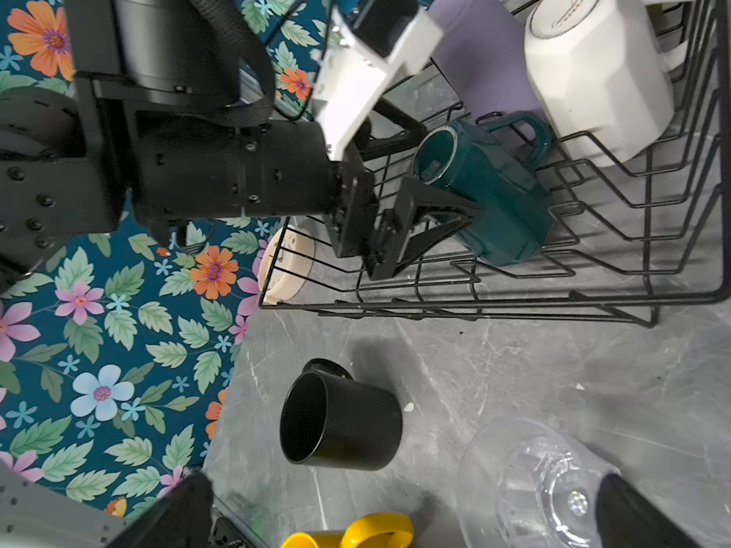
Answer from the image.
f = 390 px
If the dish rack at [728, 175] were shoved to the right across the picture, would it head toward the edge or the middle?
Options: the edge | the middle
the edge
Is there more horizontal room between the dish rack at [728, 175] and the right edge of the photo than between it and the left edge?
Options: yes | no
no
